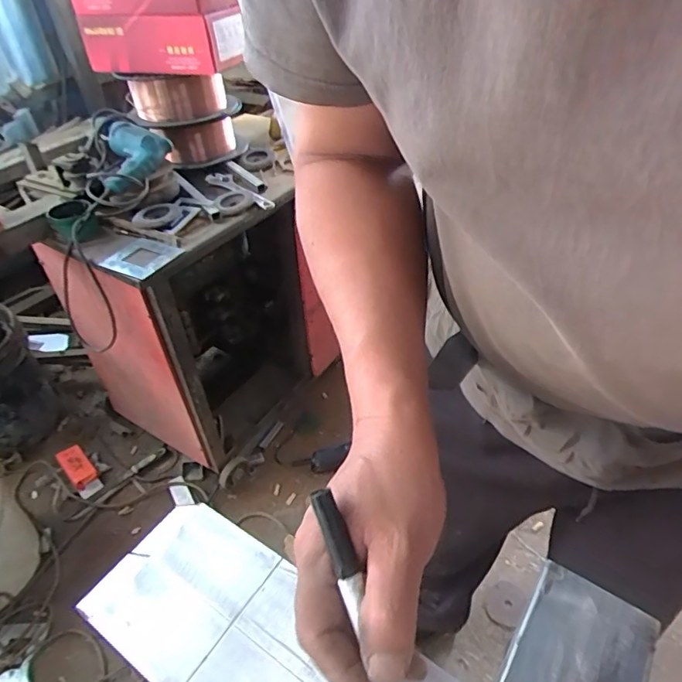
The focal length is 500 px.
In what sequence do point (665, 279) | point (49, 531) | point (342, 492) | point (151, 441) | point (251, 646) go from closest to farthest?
point (665, 279) → point (342, 492) → point (251, 646) → point (49, 531) → point (151, 441)

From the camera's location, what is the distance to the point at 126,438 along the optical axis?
158.5 centimetres

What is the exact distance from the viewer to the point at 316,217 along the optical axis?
0.36 metres

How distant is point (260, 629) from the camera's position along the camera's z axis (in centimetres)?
31.3

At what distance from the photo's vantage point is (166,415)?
1375 mm

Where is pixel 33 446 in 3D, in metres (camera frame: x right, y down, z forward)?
(-0.981, 0.337, 1.590)

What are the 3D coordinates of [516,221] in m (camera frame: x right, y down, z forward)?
(0.088, -0.060, 0.248)

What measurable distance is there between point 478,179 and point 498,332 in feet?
0.36

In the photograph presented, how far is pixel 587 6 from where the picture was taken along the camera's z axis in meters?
0.16

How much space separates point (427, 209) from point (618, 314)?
0.17m

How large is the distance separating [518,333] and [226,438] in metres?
1.23

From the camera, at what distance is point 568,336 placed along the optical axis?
0.845ft

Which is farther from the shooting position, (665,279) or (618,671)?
(618,671)

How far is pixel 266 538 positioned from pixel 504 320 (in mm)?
1161

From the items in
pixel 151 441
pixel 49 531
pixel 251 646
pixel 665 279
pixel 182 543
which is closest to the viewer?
pixel 665 279

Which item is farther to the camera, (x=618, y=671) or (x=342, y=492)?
(x=618, y=671)

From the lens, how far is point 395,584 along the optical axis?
230 mm

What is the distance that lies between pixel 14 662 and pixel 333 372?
3.852 feet

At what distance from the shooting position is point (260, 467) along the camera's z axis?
57.37 inches

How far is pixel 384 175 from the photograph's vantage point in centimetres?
37.0

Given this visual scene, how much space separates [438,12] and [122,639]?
37.4 centimetres

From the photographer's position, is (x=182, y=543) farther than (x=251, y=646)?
Yes

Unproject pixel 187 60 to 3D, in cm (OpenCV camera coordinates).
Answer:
(-34.3, -62.7, 111.4)
